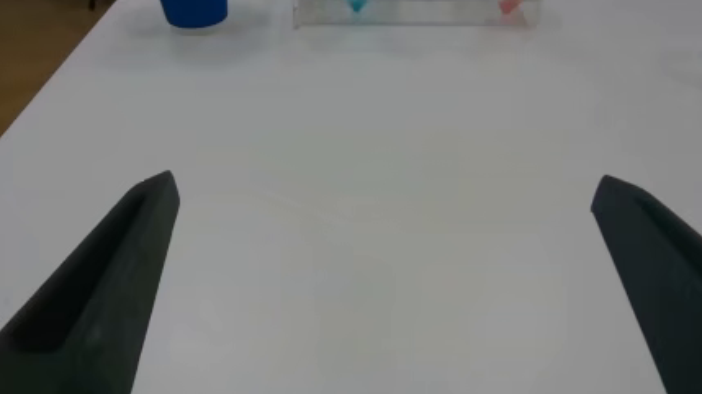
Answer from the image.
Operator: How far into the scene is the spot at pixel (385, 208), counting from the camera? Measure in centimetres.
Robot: 32.3 centimeters.
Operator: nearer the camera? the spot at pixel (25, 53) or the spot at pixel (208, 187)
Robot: The closer one is the spot at pixel (208, 187).
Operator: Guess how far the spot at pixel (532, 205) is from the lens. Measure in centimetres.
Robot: Roughly 32.8 centimeters from the viewpoint.
